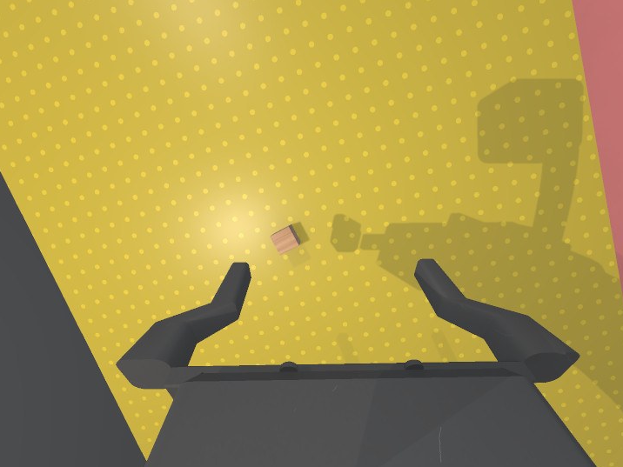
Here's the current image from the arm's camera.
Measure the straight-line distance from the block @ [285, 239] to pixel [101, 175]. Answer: 7.5 in
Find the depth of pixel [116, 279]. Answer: 9.5 in
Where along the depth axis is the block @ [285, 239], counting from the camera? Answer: 8.2 in
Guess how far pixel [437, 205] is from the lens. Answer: 8.6 in
